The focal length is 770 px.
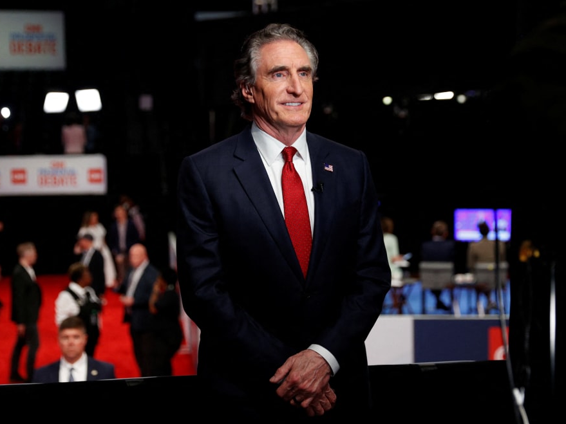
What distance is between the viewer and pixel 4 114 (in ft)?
55.6

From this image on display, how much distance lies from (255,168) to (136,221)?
40.0 feet

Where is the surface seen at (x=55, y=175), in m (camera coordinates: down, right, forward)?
(-0.48, -3.05, 10.30)

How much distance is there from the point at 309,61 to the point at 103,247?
12.8 meters

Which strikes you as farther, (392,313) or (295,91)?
(392,313)

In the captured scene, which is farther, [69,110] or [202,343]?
[69,110]

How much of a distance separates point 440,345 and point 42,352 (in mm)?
6136

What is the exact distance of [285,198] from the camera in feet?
6.21

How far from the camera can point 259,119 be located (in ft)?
6.40

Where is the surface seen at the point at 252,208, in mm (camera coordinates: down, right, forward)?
(-9, -72, 1844)

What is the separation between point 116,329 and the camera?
11421 millimetres

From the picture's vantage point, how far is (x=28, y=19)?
9.65 m

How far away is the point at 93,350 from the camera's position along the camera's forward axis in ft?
24.8

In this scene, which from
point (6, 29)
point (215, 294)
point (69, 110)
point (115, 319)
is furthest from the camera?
point (69, 110)

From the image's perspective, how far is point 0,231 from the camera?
16.7 m

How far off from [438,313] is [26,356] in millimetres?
6832

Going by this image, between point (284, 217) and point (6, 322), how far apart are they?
11.3 meters

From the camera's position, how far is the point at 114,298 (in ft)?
46.6

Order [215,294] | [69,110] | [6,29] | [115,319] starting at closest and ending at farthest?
[215,294], [6,29], [115,319], [69,110]

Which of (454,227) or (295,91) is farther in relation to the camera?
(454,227)

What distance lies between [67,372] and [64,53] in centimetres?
572

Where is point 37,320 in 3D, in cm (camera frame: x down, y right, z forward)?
(111, -253, 791)

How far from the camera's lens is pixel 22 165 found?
10646 mm
